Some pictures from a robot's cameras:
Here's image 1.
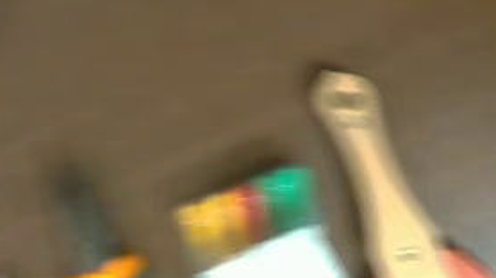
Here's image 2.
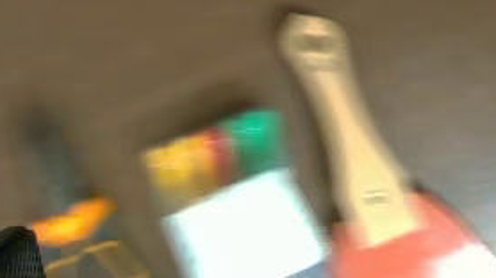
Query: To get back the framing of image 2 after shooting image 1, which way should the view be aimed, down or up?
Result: down
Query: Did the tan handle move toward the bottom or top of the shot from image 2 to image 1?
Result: bottom
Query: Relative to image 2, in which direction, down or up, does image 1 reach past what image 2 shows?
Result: up
